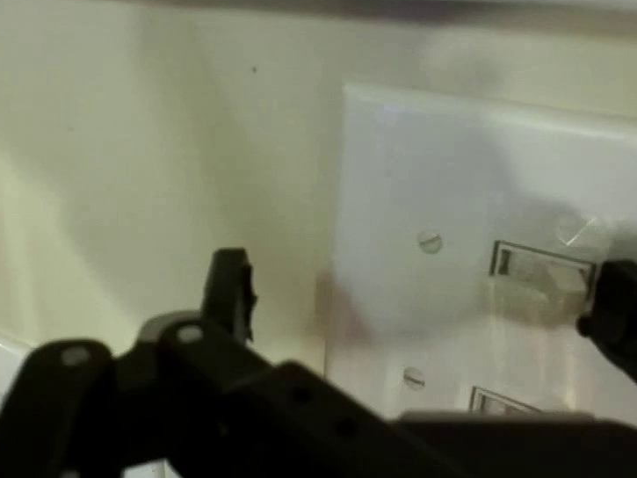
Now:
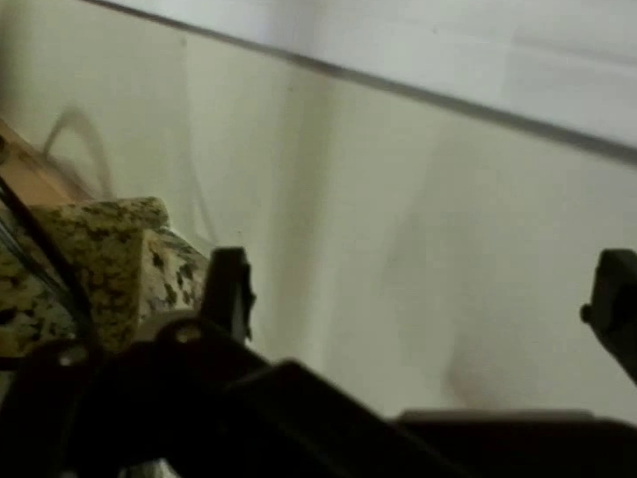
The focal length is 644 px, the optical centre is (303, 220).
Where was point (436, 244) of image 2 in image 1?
[96, 143]
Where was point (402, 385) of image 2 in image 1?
[109, 296]
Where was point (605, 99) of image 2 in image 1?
out of view
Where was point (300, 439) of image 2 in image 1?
on the gripper
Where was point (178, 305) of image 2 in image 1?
out of view
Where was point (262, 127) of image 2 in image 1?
out of view
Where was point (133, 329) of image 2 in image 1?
out of view
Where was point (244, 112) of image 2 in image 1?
out of view
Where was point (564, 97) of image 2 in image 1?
out of view
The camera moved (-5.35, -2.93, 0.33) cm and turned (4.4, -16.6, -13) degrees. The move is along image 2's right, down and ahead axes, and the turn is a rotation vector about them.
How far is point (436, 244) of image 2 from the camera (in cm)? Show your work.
In image 1: (96, 143)
Lens distortion: small
With the camera's turn undone = (96, 143) rotated by (-4.4, 16.6, 13) degrees = (304, 173)
Disparity in x = 304 − 436 = -132 px
Pixels from centre = 304 − 303 = 1 px
Depth = (focal length × move right − pixels from centre × move ahead) / disparity = (644 × (-5.35) − 1 × 0.33) / (-132) = (-3445.4 − 0.33) / (-132) = -3445.73 / (-132) = 26.1 cm
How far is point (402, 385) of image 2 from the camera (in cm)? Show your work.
In image 1: (109, 296)
Lens distortion: small
With the camera's turn undone = (109, 296) rotated by (-4.4, 16.6, 13) degrees = (282, 318)
Disparity in x = 282 − 402 = -120 px
Pixels from centre = 282 − 303 = -21 px
Depth = (focal length × move right − pixels from centre × move ahead) / disparity = (644 × (-5.35) − (-21) × 0.33) / (-120) = (-3445.4 − (-6.93)) / (-120) = -3438.47 / (-120) = 28.7 cm
